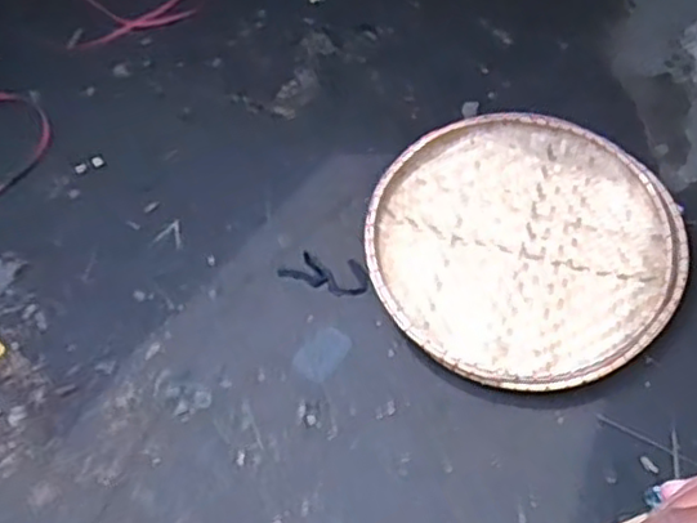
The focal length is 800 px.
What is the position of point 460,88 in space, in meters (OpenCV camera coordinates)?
(0.241, -0.362, 1.690)

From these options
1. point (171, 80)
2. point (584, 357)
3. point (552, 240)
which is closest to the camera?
point (584, 357)

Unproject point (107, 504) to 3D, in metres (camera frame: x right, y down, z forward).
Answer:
(-0.391, 0.410, 1.434)

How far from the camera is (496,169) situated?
1553mm

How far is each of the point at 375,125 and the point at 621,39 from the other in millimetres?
553

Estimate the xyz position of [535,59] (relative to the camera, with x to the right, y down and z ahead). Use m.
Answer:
(0.398, -0.426, 1.677)

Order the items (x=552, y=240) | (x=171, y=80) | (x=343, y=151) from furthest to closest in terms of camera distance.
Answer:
(x=171, y=80)
(x=343, y=151)
(x=552, y=240)

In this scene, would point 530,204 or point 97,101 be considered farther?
point 97,101

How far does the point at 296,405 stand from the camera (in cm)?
144.6

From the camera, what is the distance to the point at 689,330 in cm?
135.0

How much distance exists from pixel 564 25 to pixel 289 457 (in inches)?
41.43

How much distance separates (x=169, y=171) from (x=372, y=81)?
1.496ft

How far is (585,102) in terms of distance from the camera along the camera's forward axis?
1603mm

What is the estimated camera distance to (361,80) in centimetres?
176.6

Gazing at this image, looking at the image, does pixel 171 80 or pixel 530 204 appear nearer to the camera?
pixel 530 204

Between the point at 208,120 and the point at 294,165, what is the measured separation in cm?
22.7

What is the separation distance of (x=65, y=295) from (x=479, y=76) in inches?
36.18

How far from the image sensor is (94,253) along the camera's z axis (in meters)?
1.687

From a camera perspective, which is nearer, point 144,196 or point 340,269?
point 340,269

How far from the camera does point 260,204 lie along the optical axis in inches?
65.21

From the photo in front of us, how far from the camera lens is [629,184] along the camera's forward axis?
147.4 cm

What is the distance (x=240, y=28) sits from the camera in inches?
74.04

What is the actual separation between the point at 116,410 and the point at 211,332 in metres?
0.208
